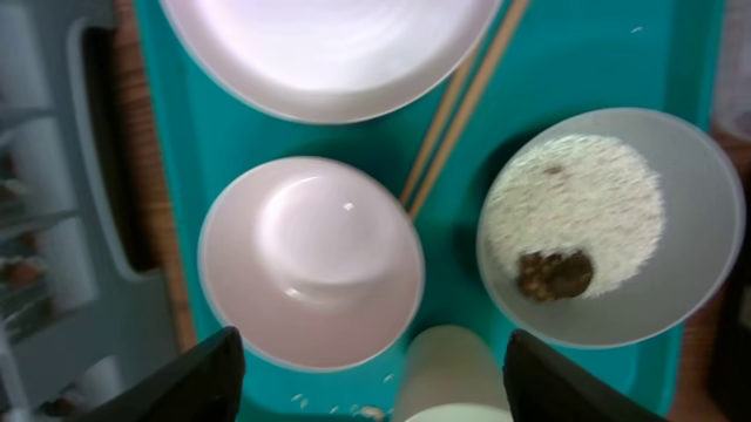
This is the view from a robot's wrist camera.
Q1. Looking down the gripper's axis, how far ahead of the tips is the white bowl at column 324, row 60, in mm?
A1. 161 millimeters

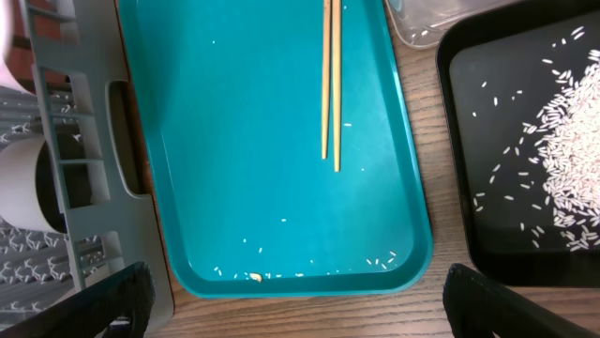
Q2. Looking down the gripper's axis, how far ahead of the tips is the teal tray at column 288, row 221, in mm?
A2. 192 millimeters

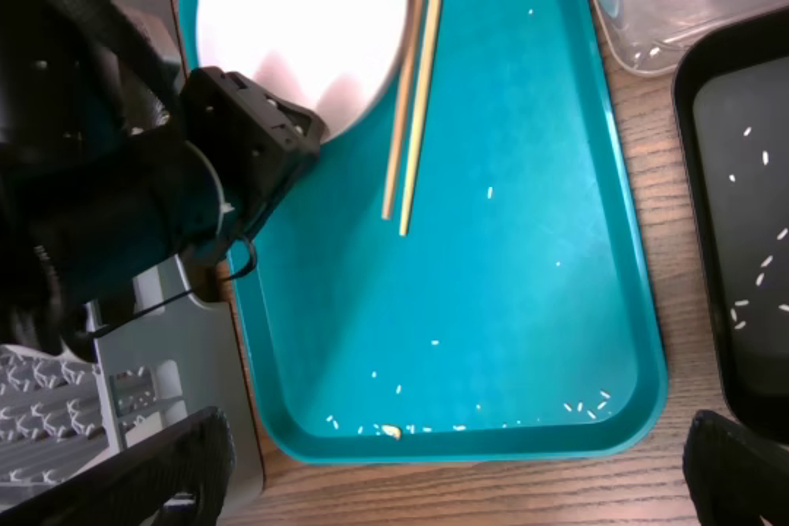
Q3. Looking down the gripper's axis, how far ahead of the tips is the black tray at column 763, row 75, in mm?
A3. 178 millimeters

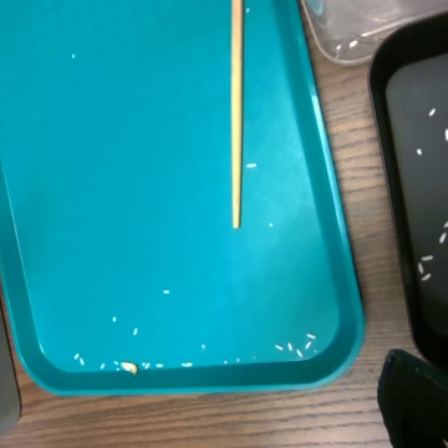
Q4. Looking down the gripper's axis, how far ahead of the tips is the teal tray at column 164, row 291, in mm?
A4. 195 millimeters

